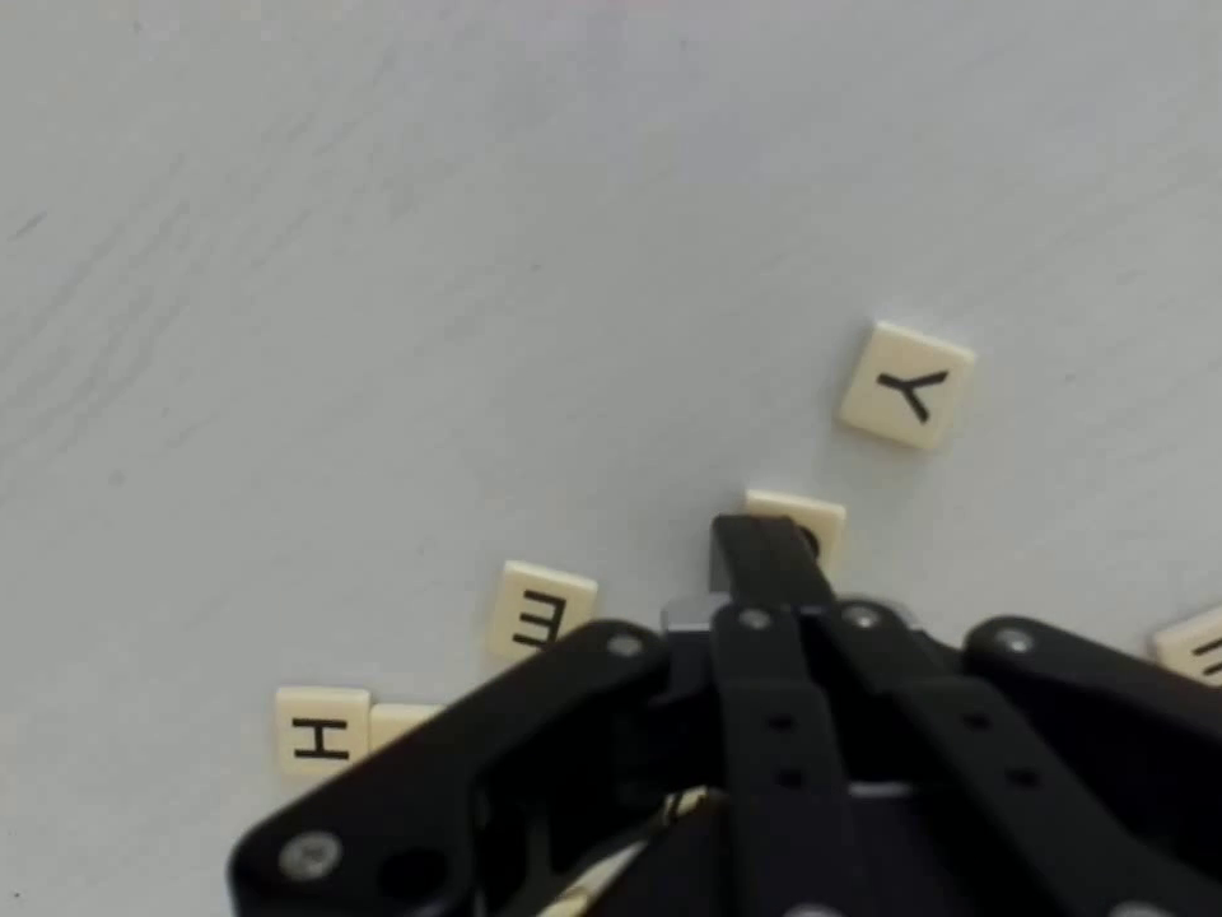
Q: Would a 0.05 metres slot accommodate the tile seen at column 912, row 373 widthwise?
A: yes
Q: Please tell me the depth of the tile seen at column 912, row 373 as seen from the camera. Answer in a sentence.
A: I'd estimate 0.162 metres.
